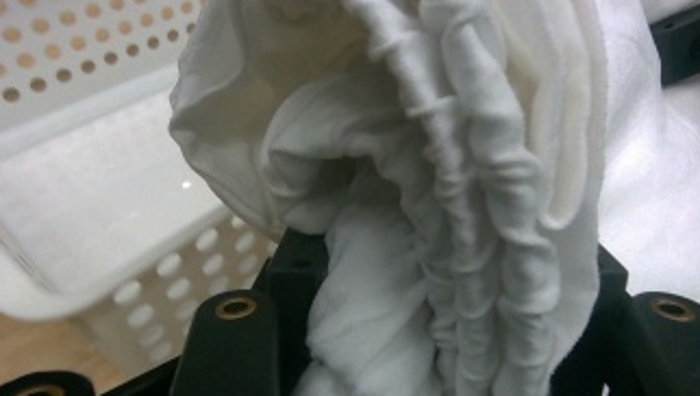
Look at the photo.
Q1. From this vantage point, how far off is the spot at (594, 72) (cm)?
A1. ~6.0 centimeters.

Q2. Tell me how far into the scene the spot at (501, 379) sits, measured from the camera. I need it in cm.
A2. ~6.7 centimeters.

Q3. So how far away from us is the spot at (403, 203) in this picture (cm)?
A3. ~7.3 centimeters.

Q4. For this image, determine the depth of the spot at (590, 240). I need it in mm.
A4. ~61 millimeters.

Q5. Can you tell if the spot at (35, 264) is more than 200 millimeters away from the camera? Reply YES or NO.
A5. YES.

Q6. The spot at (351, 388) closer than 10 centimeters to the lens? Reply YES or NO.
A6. YES.

